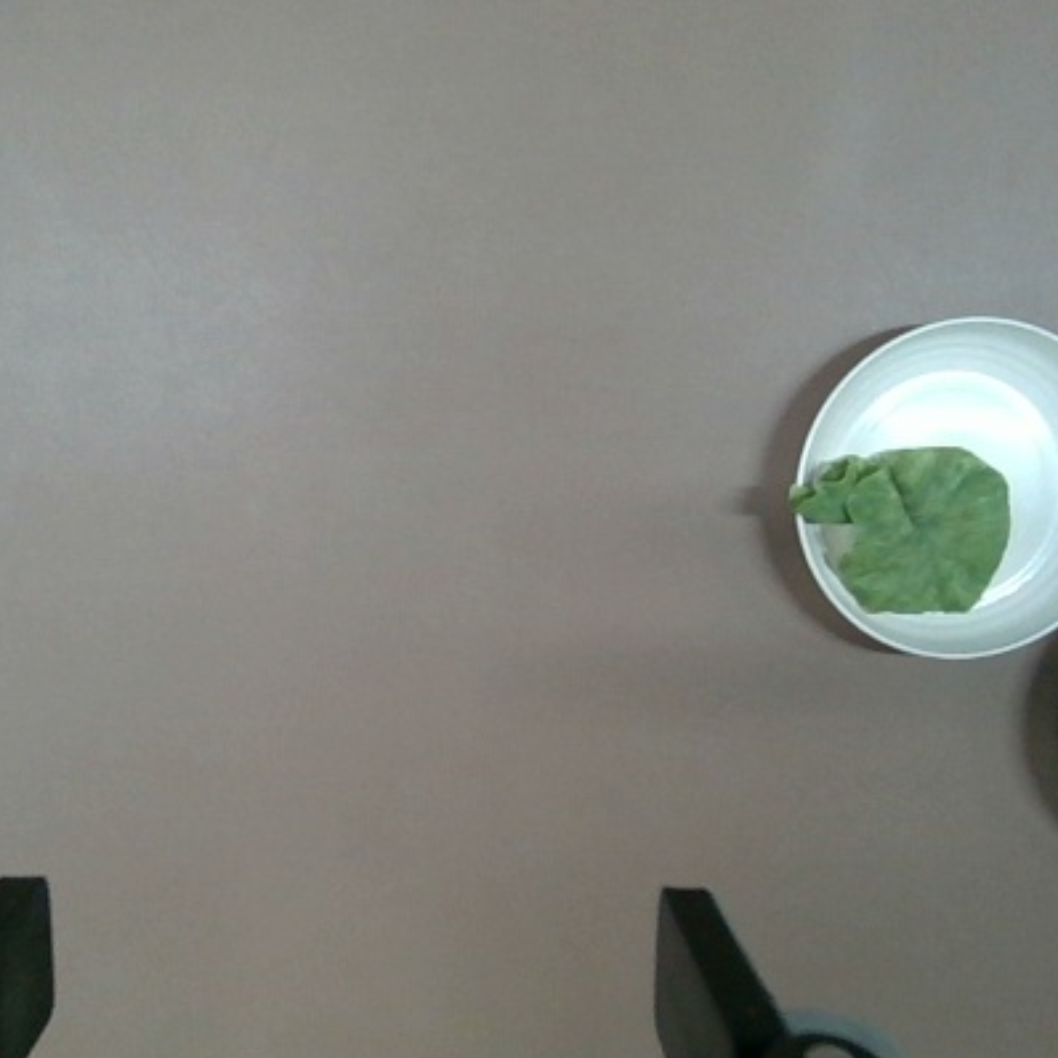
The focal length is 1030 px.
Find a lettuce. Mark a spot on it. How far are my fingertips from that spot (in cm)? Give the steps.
Where the fingertips would meet: pixel (355, 938), depth ≈ 16.4 cm
Lettuce: pixel (929, 509), depth ≈ 59.9 cm
Ahead = object depth − fingertip depth = 59.9 − 16.4 = 43.5 cm
Right of the fingertips ≈ 30.7 cm
Down from the fingertips ≈ -8.5 cm
Total distance = √(ahead² + right² + down²) = √(43.5² + 30.7² + (-8.5)²) = 53.9 cm
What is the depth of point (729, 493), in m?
0.619
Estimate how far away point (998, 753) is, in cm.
63.8
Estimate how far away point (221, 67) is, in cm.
59.0
